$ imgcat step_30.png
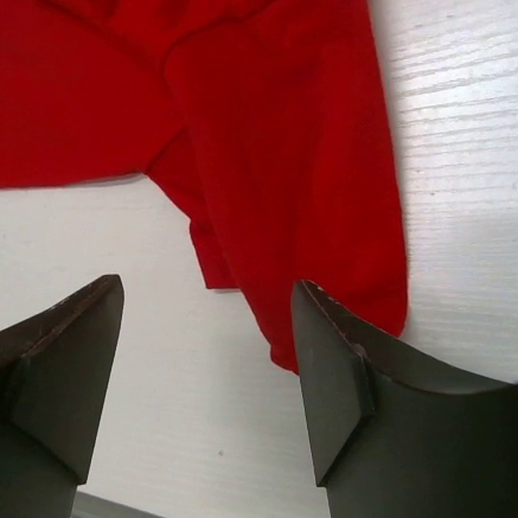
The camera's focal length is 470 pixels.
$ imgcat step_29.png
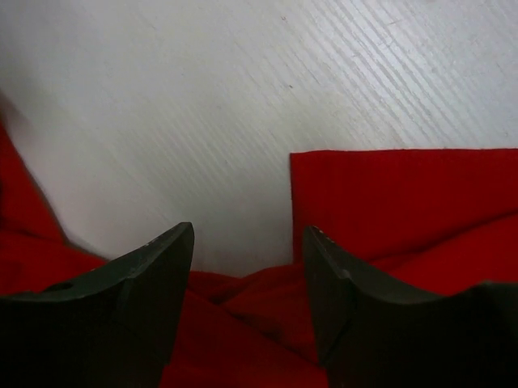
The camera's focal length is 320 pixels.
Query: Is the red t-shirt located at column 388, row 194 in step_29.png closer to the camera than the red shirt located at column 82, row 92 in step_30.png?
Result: yes
